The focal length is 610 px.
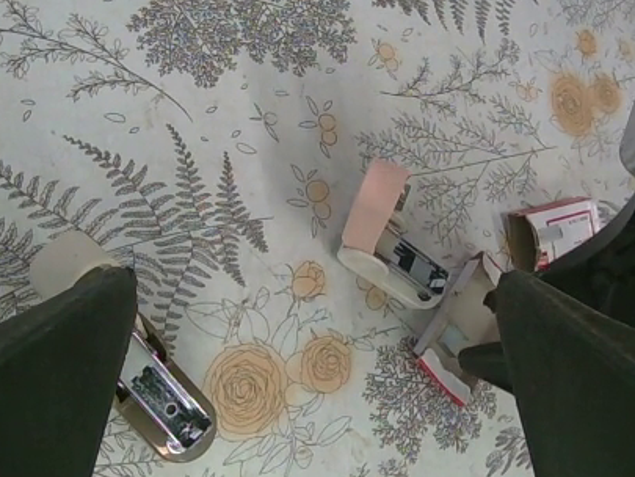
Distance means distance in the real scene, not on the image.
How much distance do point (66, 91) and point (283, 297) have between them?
128 millimetres

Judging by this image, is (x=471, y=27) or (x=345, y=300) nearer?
(x=345, y=300)

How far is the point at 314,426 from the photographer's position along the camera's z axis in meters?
0.28

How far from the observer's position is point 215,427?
248mm

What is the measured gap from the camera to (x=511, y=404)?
0.34 meters

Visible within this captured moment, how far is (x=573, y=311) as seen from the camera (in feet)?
0.36

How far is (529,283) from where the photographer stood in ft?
0.43

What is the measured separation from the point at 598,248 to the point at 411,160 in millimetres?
116

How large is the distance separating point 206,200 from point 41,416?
0.570 ft

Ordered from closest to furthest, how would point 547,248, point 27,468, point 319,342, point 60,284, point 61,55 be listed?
point 27,468, point 60,284, point 61,55, point 319,342, point 547,248

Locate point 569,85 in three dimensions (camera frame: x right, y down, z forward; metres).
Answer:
(0.173, -0.105, 0.407)

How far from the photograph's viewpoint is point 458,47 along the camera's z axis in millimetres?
360

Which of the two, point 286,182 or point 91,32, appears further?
point 286,182

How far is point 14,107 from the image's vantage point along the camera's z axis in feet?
0.78

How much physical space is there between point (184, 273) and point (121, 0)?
123 millimetres

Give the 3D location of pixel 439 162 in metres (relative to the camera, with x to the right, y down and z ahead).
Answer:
(0.069, -0.043, 0.340)

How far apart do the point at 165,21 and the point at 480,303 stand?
21.8 cm

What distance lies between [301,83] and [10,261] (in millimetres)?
156

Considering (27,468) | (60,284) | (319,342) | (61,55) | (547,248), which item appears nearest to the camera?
(27,468)

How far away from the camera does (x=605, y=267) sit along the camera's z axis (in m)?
0.24

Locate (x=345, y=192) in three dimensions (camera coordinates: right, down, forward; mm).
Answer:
(14, -24, 307)

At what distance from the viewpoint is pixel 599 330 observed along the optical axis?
102 millimetres

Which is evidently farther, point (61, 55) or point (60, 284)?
point (61, 55)
